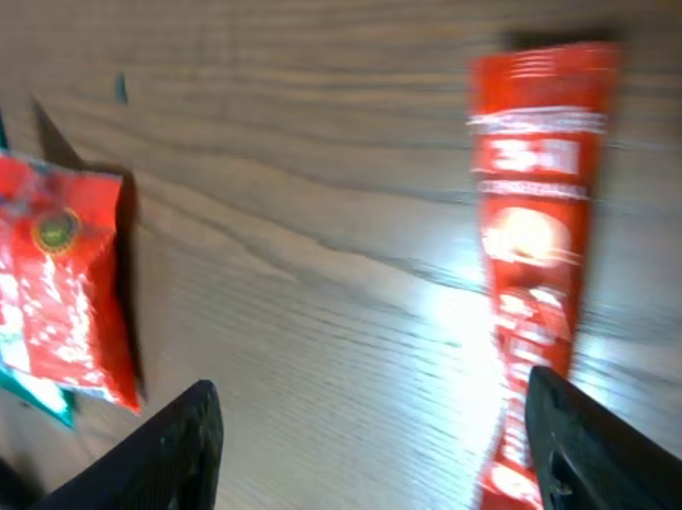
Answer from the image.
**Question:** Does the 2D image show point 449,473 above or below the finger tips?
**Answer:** below

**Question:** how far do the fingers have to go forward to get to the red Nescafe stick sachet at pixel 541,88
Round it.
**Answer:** about 6 cm

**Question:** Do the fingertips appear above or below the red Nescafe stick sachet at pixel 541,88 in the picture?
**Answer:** below

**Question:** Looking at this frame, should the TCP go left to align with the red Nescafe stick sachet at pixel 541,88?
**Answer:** no

